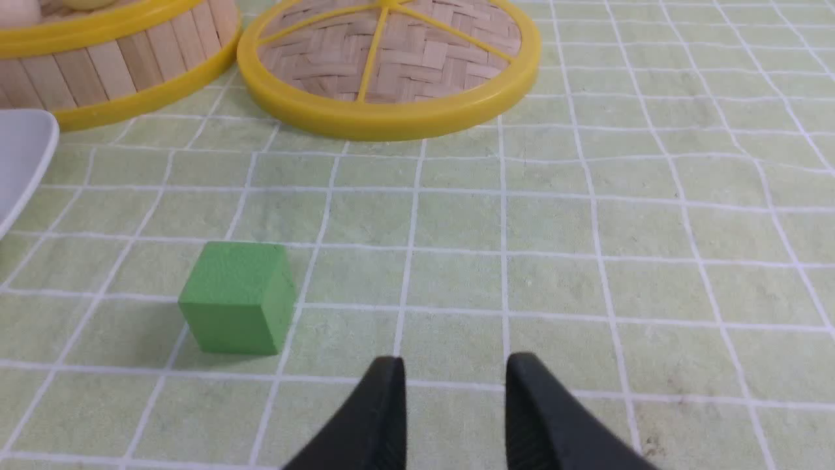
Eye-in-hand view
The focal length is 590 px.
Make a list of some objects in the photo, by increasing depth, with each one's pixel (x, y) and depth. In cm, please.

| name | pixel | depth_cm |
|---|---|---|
| green cube | [237, 297] | 23.7 |
| white plate | [29, 138] | 34.3 |
| yellow woven basket | [124, 59] | 37.2 |
| yellow woven basket lid | [366, 70] | 38.1 |

